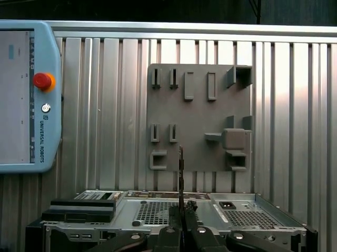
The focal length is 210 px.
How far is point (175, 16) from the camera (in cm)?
123.0
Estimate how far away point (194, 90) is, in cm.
41.9
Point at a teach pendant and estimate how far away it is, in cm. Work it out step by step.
Pixel: (26, 94)
Endpoints: (30, 21), (30, 172)
Apparent span = 172 - 21 = 151 px
Real span ≈ 28.8 cm
Depth = focal length * real span / apparent span = 210 * 28.8 / 151 = 40.1 cm
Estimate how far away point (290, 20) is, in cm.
123.8
